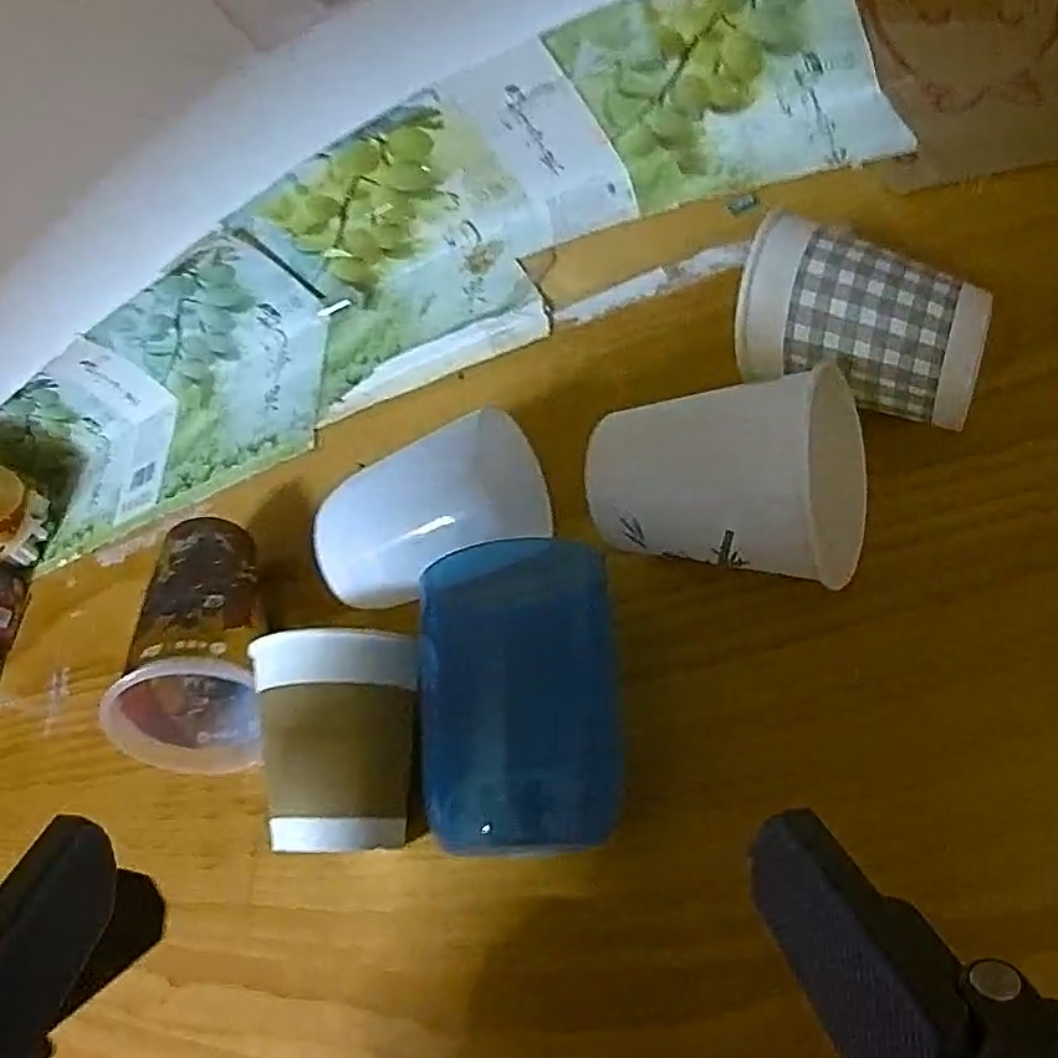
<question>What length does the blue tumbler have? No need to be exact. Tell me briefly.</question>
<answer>I'd say 4 inches.</answer>
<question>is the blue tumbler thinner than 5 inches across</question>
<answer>yes</answer>
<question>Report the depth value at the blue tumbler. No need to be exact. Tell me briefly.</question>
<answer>The depth is 9 inches.</answer>
